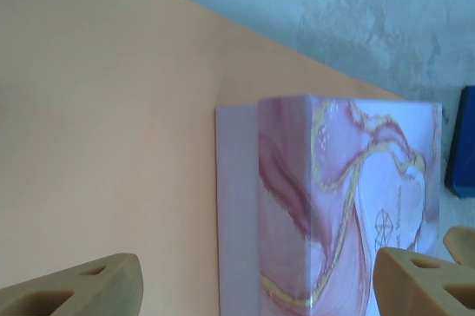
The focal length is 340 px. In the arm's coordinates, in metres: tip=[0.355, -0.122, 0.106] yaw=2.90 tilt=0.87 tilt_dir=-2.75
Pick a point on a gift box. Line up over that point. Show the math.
Gift box: pixel (327, 181)
Where the gripper would land: (123, 214)
Error right in the image: about 0.063 m
Error up in the image: about 0.017 m
Image right, in the arm's axes = (cos(yaw), sin(yaw)) = (cos(2.90), sin(2.90)) = (-0.971, 0.239)
Image up, in the arm's axes = (-sin(yaw), cos(yaw)) = (-0.239, -0.971)
Move = error right * image right + error up * image up = 0.063 * (-0.971, 0.239) + 0.017 * (-0.239, -0.971) = (-0.065, -0.001) m
New position = tip + move = (0.355, -0.122) + (-0.065, -0.001) = (0.290, -0.123) m
Distance to move = sqrt((-0.065)^2 + (-0.001)^2) = 0.065 m
Lined up before moving (within 0.02 m)? 0.065 >= 0.02, so no
